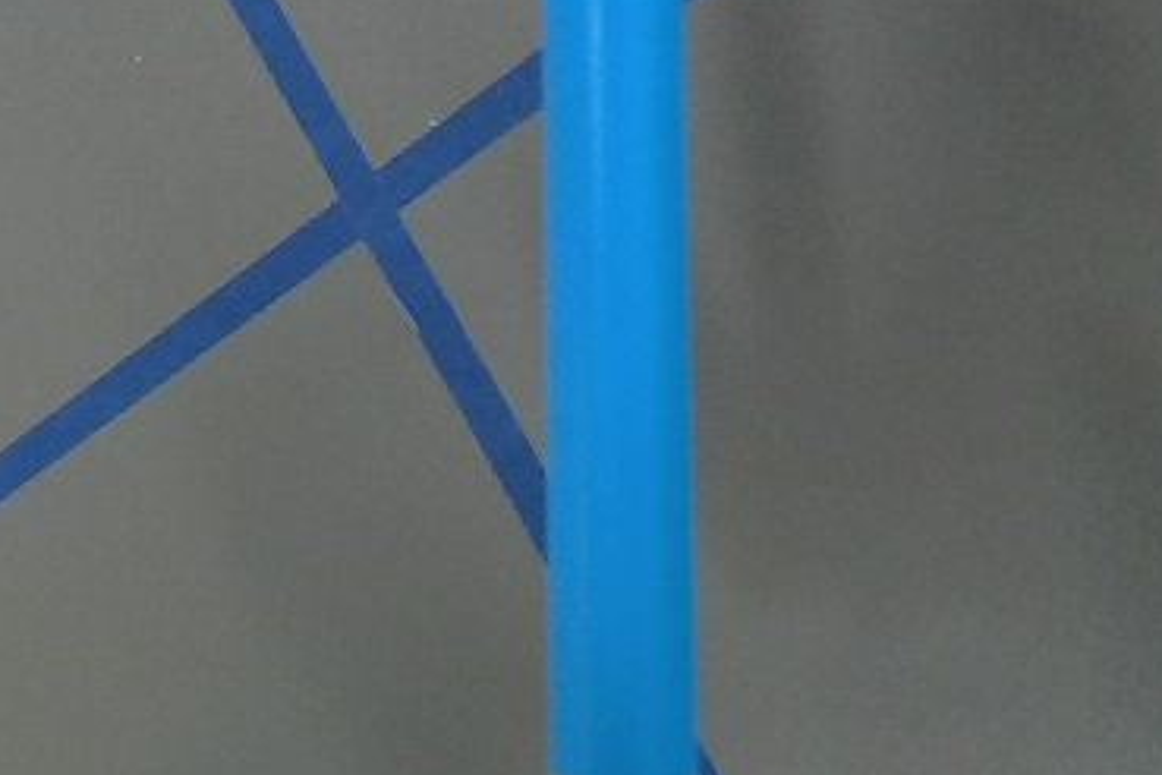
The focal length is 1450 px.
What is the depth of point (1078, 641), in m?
0.261
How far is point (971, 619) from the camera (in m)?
0.268
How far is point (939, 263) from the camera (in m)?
0.266
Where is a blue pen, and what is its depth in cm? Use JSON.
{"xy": [615, 414], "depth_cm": 14.6}
